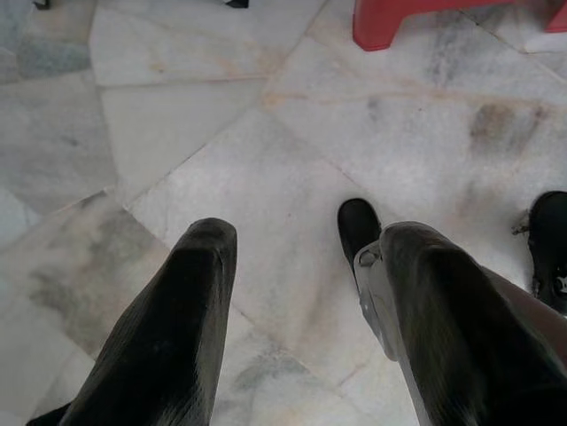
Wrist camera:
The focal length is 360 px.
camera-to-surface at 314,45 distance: 25.2 inches.
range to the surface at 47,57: 28.5 inches.
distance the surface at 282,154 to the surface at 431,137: 10.4 inches.
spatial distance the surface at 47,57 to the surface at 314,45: 21.2 inches.
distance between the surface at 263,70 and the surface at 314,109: 4.6 inches.
